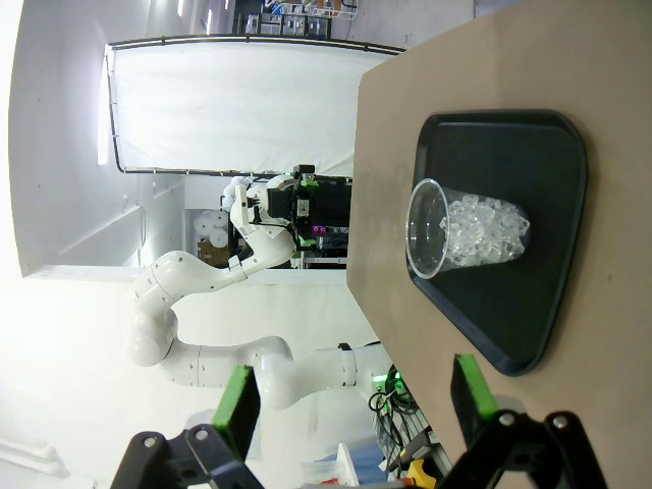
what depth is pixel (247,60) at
Pixel (247,60) sits about 207.8 cm away.
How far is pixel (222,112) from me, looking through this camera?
That's 215.4 cm.
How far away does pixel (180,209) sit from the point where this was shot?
552.3 cm or so.
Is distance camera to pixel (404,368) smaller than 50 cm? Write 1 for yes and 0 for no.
0
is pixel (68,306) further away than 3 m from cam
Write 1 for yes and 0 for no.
0
